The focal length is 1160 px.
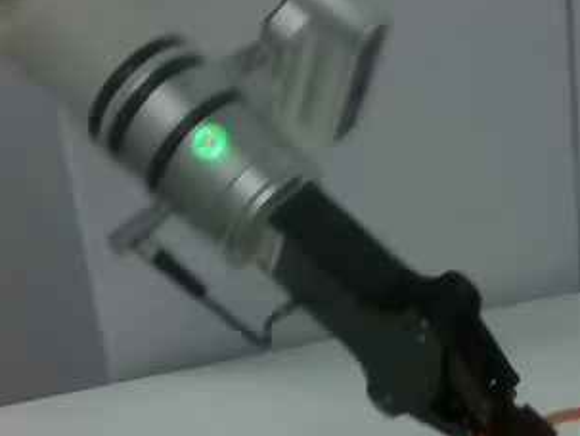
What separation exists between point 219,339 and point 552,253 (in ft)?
0.921

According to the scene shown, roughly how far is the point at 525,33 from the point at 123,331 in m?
0.382

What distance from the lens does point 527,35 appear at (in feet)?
2.961

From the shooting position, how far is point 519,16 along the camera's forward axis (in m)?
0.899

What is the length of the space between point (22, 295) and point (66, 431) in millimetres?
408

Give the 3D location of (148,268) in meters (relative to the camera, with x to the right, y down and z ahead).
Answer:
(-0.104, 0.038, 0.867)

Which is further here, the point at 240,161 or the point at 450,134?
the point at 450,134

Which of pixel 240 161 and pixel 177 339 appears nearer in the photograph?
pixel 240 161

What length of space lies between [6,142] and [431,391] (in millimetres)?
771

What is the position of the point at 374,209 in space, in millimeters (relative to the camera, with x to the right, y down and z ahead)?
(65, -7, 896)

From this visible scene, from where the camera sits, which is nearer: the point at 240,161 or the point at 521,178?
the point at 240,161

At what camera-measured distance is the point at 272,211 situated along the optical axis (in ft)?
1.360

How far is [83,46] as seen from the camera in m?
0.430

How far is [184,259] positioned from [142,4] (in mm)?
183

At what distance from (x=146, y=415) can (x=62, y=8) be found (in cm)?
38.9

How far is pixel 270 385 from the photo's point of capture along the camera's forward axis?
79.6 cm

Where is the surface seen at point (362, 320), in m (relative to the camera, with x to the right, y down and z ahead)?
(0.026, 0.037, 0.420)

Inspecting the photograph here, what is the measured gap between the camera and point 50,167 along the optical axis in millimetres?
1128

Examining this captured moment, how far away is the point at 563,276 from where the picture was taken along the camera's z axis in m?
0.941

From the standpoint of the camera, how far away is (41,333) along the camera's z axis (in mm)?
1157

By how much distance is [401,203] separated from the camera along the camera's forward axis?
90.0cm
